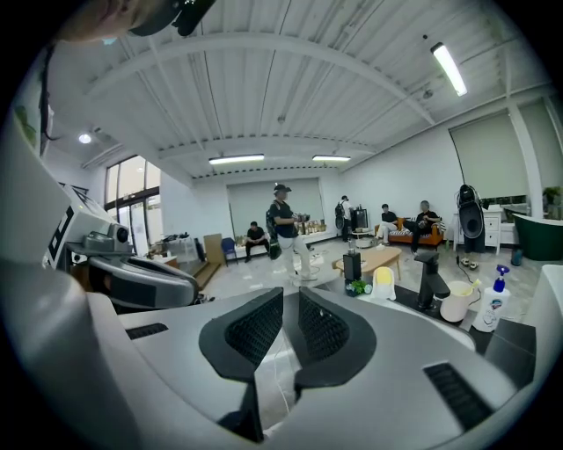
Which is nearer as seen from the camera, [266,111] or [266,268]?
[266,111]

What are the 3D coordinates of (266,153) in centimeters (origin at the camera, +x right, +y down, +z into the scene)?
(-51.1, -167.7, 293.6)

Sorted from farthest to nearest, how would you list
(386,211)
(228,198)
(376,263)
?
(228,198) → (386,211) → (376,263)

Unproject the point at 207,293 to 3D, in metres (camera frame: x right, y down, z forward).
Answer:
(-1.395, 1.212, 1.948)

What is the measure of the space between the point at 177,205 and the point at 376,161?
6143mm

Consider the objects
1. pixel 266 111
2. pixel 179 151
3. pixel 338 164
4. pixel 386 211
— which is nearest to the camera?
pixel 266 111

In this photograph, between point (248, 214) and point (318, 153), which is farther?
point (248, 214)

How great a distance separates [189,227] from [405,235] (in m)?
5.682

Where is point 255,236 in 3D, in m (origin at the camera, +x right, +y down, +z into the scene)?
(-0.956, 0.402, 3.899)

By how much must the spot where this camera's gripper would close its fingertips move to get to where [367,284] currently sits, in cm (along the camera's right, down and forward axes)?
(34.6, 20.7, 38.1)

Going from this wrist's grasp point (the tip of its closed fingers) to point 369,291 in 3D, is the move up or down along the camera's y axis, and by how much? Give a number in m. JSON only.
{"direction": "down", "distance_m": 0.219}

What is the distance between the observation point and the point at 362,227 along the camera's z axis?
3791 mm

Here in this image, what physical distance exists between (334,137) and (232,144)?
2.249m

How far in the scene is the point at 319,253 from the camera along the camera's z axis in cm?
342.7

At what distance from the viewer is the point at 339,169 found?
4.614 meters

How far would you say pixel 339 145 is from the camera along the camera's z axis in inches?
111.02

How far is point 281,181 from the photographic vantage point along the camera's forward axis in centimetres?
431.7

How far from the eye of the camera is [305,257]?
6.685 feet

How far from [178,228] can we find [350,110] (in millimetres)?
5175

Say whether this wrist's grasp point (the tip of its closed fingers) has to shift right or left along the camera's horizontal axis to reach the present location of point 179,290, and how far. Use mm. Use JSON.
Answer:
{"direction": "left", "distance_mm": 81}

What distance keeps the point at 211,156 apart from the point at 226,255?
2.705 metres

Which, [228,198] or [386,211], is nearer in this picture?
[386,211]

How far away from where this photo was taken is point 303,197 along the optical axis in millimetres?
4510

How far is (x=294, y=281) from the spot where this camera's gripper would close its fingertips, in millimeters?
2171

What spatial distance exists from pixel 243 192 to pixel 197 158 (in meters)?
1.707

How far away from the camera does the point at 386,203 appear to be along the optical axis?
3196mm

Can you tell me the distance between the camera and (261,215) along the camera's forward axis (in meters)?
4.202
